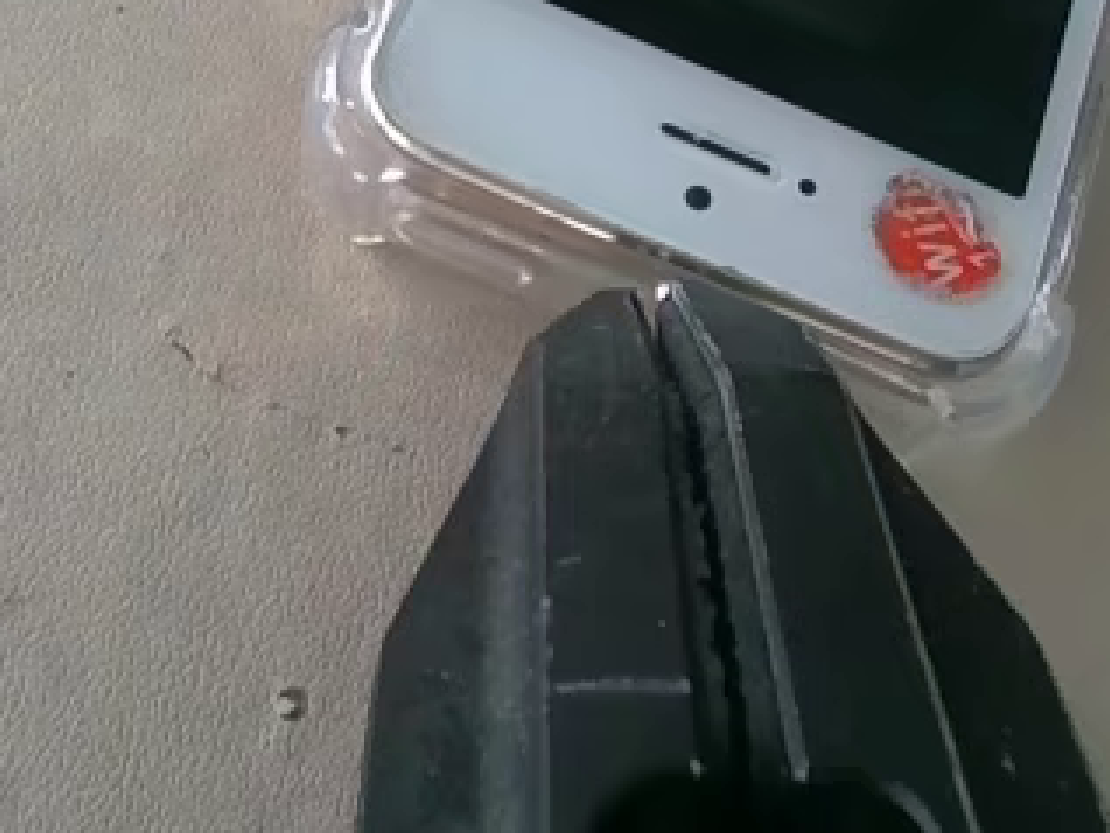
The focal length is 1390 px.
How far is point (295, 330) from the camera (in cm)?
10.6
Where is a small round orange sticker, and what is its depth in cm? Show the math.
Location: (933, 239)
Opposite edges: (877, 210), (999, 271)
Apparent size = √((999 - 877)² + (271 - 210)²) = 136 px
Actual size ≈ 1.1 cm
Depth = focal length · actual size / apparent size = 1390 · 1.1 / 136 = 11.2 cm
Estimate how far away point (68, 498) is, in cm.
9.8
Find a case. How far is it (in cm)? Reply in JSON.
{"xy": [397, 197], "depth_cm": 11.0}
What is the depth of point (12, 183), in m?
0.107
